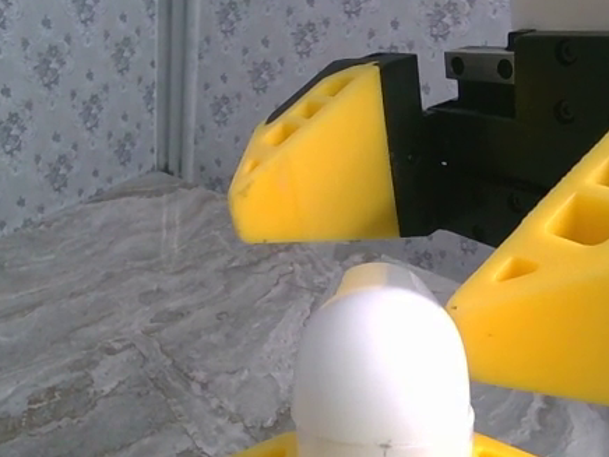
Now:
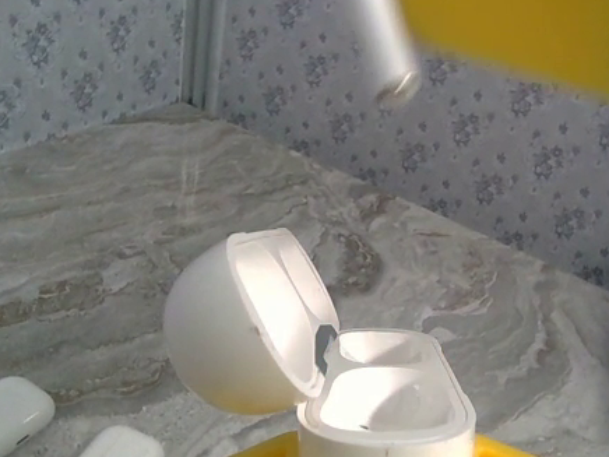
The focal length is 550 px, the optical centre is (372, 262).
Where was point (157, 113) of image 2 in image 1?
[134, 187]
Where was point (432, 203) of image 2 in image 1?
[417, 255]
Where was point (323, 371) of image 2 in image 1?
moved
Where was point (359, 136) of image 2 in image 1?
hidden
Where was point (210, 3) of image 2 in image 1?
[181, 72]
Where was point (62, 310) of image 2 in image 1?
[53, 421]
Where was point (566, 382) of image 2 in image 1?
[569, 441]
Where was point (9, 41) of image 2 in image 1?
out of view
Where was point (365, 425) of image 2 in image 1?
moved
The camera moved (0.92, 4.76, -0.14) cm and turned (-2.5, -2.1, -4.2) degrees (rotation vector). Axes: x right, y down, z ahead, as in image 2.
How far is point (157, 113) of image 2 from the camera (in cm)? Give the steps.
Same point in image 1: (134, 187)
Lens distortion: small
With the camera's turn undone = (134, 187) rotated by (2.5, 2.1, 4.2) degrees = (163, 147)
Parallax in y = 147 - 113 = 34 px
Pixels from centre = 147 - 262 = -115 px
Depth = (focal length * move down - pixels from centre * move ahead) / parallax = (550 * 4.76 - (-115) * (-0.14)) / 34 = (2618 - 16.1) / 34 = 2601.9 / 34 = 76.5 cm
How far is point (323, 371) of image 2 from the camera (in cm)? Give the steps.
Same point in image 1: it moved, so can't triangulate
Depth: about 7.1 cm
